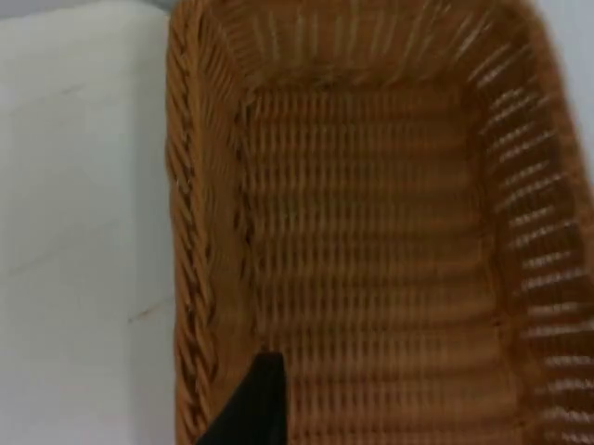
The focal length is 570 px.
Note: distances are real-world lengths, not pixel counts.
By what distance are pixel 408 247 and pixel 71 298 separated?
175mm

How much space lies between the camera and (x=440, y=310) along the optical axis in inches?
11.92

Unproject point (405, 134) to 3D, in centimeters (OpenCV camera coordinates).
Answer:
(6.1, -5.7, 33.0)

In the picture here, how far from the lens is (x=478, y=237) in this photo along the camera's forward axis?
317 millimetres

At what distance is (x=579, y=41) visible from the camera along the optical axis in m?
0.358

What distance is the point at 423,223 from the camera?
0.316m

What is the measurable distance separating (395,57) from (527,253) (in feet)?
0.438

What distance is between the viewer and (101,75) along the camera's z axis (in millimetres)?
315

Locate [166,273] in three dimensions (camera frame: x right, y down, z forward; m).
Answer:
(-0.067, 0.020, 0.287)

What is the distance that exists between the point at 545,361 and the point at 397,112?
157 mm

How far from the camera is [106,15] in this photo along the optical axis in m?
0.327

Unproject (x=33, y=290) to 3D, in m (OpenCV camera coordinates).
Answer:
(-0.129, 0.028, 0.277)

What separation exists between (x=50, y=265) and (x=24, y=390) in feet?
0.195

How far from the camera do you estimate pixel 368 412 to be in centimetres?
28.3

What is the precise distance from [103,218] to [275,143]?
3.96 inches

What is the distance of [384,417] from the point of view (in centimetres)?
28.3

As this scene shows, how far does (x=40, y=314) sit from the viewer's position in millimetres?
274

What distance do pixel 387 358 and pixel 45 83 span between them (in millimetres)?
233
